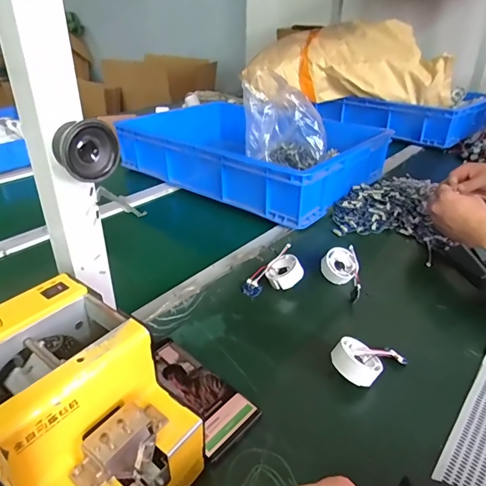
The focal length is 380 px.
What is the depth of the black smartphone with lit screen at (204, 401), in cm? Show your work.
Edges: (154, 343), (244, 432)
Real span ≈ 14.1 cm
Span in the image = sqrt((244 - 154)^2 + (432 - 343)^2) = 127 px
Depth = focal length * real span / span in the image = 380 * 14.1 / 127 = 42.2 cm
